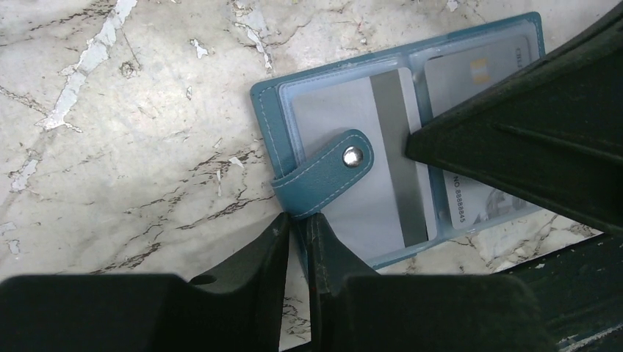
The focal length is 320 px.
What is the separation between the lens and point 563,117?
0.355ft

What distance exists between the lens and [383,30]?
6.07 inches

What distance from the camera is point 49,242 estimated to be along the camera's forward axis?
0.131 m

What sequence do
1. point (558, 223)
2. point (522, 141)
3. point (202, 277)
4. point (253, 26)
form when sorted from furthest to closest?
point (558, 223) → point (253, 26) → point (522, 141) → point (202, 277)

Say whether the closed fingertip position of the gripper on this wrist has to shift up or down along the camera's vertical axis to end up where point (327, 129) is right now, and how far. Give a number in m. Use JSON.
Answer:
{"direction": "up", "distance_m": 0.042}

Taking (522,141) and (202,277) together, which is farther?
(522,141)

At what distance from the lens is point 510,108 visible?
0.116m

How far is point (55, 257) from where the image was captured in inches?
5.21

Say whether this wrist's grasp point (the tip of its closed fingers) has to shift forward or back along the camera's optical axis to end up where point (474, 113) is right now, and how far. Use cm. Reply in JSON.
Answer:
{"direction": "back", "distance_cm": 2.6}

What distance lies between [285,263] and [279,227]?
0.046 ft

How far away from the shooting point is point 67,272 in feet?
0.453

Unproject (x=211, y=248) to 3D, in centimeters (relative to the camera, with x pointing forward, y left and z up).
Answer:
(14.7, 4.8, -3.2)

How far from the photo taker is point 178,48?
13.4cm

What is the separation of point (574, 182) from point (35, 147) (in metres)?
0.206

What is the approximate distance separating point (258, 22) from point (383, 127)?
0.241 ft

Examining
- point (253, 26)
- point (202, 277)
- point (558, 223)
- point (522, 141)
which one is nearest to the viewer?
point (202, 277)

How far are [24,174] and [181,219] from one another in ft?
0.203

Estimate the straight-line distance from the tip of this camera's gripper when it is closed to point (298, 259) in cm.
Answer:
2.2

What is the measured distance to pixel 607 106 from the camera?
0.101 meters

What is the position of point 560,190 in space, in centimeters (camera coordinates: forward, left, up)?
(11.7, -9.1, -0.4)

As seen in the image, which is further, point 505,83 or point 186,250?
point 186,250

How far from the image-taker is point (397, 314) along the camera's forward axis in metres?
0.031

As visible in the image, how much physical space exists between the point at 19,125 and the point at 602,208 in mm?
218

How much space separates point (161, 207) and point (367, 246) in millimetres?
98

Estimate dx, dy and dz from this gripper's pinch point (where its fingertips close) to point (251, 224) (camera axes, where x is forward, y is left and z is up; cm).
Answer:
(0.1, 2.2, -0.2)

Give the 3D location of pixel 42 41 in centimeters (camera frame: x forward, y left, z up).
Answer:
(12.3, 10.6, 5.4)

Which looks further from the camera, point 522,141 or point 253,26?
point 253,26
